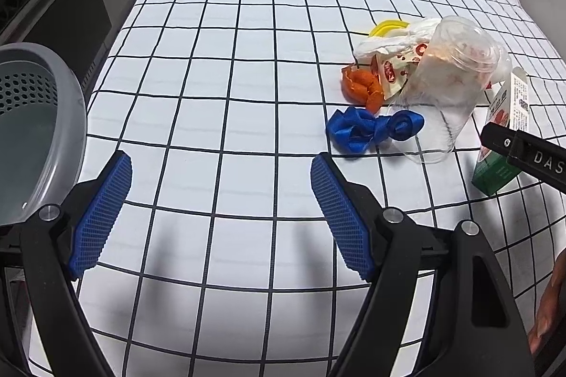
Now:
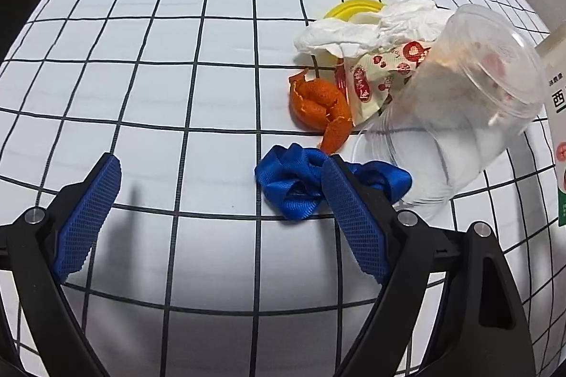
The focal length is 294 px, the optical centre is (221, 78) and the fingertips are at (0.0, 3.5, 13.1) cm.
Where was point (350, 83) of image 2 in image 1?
[382, 71]
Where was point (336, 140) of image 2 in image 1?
[374, 106]
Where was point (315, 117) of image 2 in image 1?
[360, 93]
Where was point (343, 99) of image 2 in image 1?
[377, 81]
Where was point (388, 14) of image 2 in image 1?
[411, 30]
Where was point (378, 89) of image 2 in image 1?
[400, 74]
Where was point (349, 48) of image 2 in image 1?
[390, 48]
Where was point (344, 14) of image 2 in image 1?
[381, 31]
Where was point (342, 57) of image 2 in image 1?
[381, 54]
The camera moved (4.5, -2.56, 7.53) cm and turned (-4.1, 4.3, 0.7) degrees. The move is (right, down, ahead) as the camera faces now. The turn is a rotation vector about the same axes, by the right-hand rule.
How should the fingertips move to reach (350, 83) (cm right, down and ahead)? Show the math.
In image 1: (382, 71)
Lens distortion: noticeable, but triangulation still works here
With the camera's turn undone = (382, 71) rotated by (4.1, -4.3, -0.7) degrees = (355, 49)
Disparity in y = 49 − 83 = -34 px
Pixels from centre = 49 − 78 = -29 px
Depth = (focal length × move down − pixels from centre × move ahead) / disparity = (294 × (-2.56) − (-29) × 7.53) / (-34) = (-752.64 − (-218.37)) / (-34) = -534.27 / (-34) = 15.7 cm
Right of the camera ≈ 7.4 cm
Down from the camera ≈ 0.3 cm
Offset = (right, down, depth) − fingertips = (7.4, 0.3, 15.7) − (0.0, 3.5, 13.1) = (7.4, -3.2, 2.6) cm
Is that point where the fingertips would close? no
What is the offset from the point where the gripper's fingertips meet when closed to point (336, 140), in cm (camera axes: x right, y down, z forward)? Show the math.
In image 1: (374, 106)
Lens distortion: noticeable, but triangulation still works here
With the camera's turn undone = (374, 106) rotated by (4.1, -4.3, -0.7) degrees = (347, 83)
Disparity in y = 83 − 140 = -57 px
Pixels from centre = 83 − 78 = 5 px
Depth = (focal length × move down − pixels from centre × move ahead) / disparity = (294 × (-2.56) − 5 × 7.53) / (-57) = (-752.64 − 37.65) / (-57) = -790.29 / (-57) = 13.9 cm
Right of the camera ≈ 5.8 cm
Down from the camera ≈ 3.1 cm
Offset = (right, down, depth) − fingertips = (5.8, 3.1, 13.9) − (0.0, 3.5, 13.1) = (5.8, -0.4, 0.8) cm
Is that point where the fingertips would close? no
